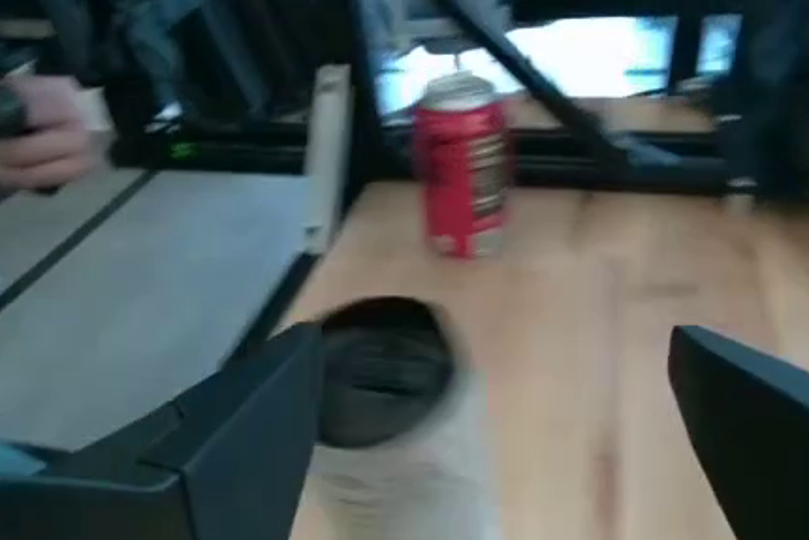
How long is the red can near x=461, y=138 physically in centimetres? 12.7 cm
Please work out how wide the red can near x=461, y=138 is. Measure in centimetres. 6.2 cm
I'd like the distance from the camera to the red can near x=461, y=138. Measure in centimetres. 38.4 cm
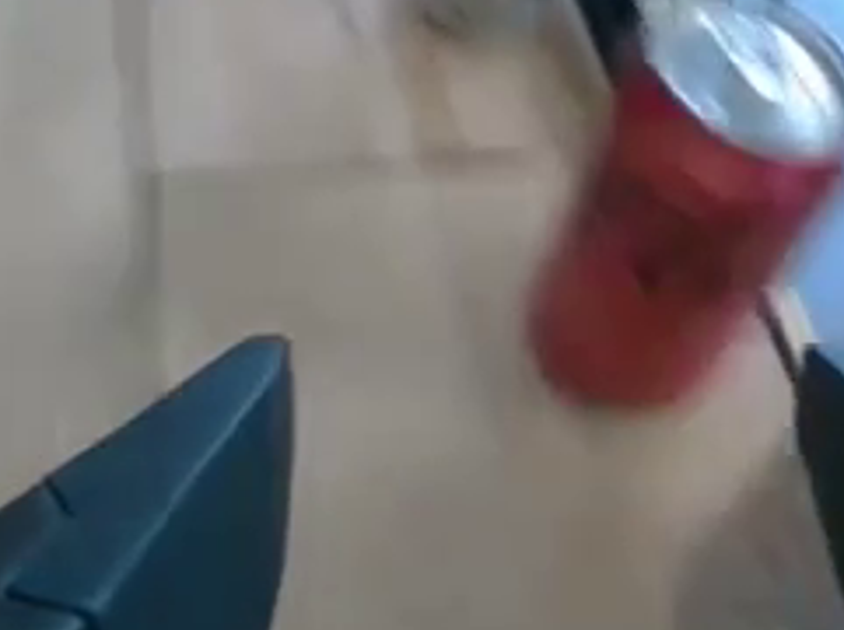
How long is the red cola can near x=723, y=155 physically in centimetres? 12.4 cm
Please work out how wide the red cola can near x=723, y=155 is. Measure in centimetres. 5.2 cm
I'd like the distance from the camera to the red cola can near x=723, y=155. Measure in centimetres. 26.3 cm
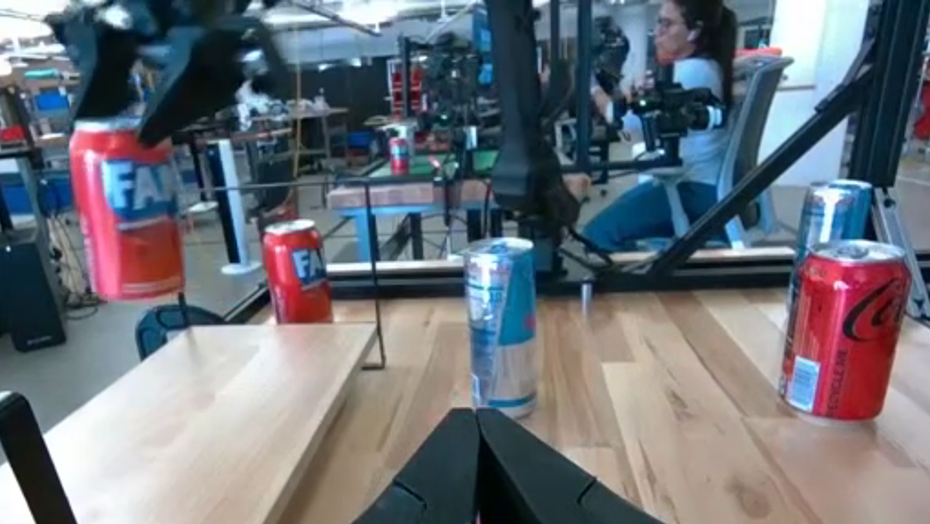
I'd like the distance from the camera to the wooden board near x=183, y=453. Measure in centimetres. 37.2 cm
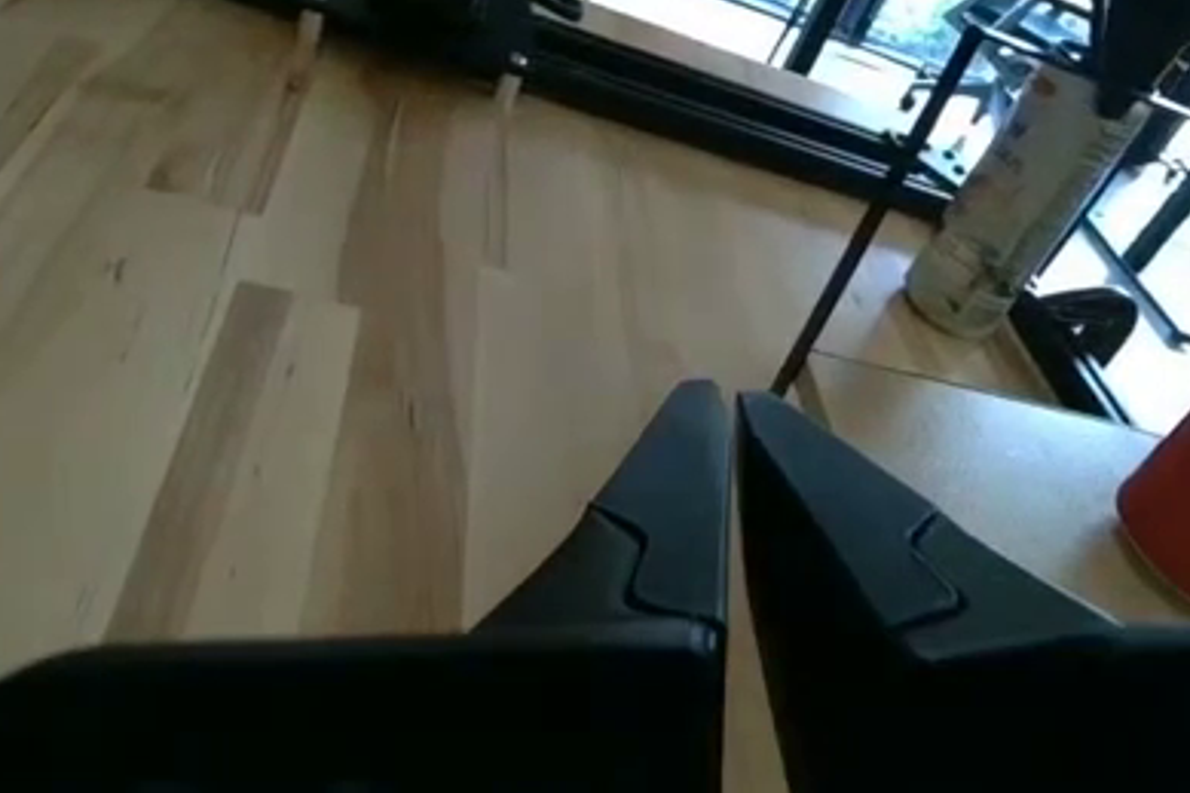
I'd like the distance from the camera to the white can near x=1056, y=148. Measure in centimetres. 47.8 cm
